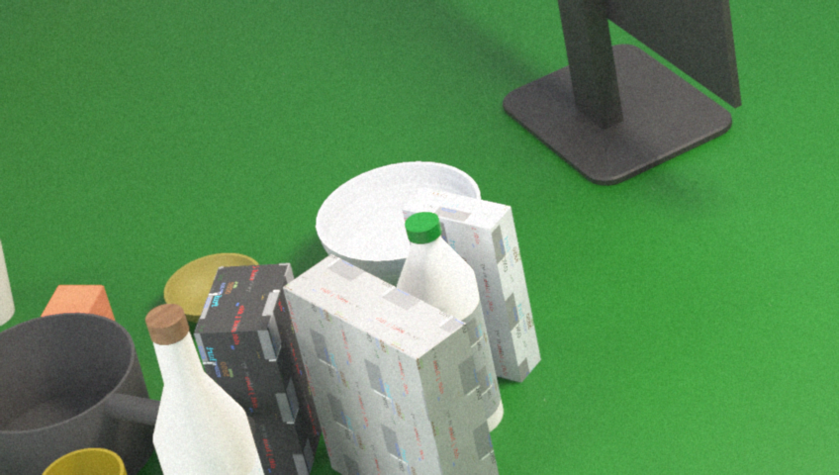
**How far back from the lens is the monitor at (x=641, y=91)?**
2.45m

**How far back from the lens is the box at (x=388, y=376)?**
1.89m

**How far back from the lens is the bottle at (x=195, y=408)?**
1.81m

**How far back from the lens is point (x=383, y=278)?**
2.21m

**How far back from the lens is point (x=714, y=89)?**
2.19m

